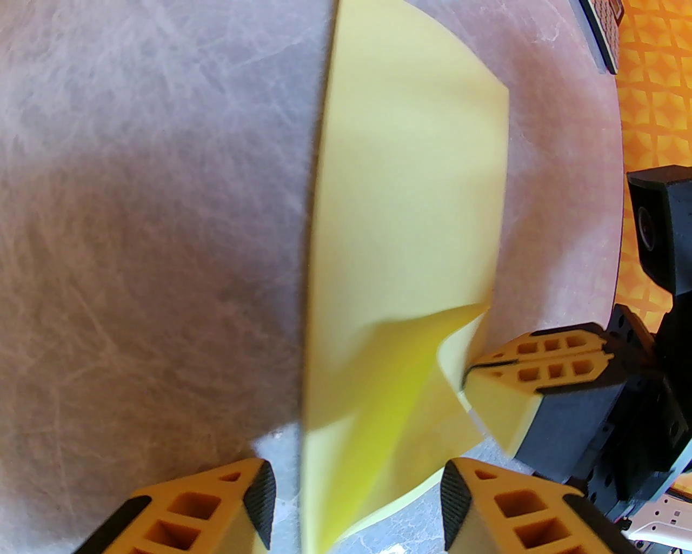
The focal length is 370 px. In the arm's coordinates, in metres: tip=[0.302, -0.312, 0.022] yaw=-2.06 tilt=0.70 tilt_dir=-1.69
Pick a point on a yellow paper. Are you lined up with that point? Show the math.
Yellow paper: pixel (409, 193)
Spot straight below the gripper: (303, 438)
Offset right in the picture ≈ 0.039 m
Offset up in the picture ≈ 0.069 m
Picture right, in the arm's axes = (cos(yaw), sin(yaw)) = (cos(-2.06), sin(-2.06)) = (-0.470, -0.883)
Picture up, in the arm's axes = (-sin(yaw), cos(yaw)) = (0.883, -0.470)
Move = offset right × picture right + offset up × picture up = 0.039 × (-0.470, -0.883) + 0.069 × (0.883, -0.470) = (0.043, -0.067) m
Target = tip + move = (0.302, -0.312) + (0.043, -0.067) = (0.345, -0.379) m
Distance to move = √(0.043² + (-0.067)²) = 0.080 m
Lined up (within 0.02 m)? 0.080 ≥ 0.02, so no
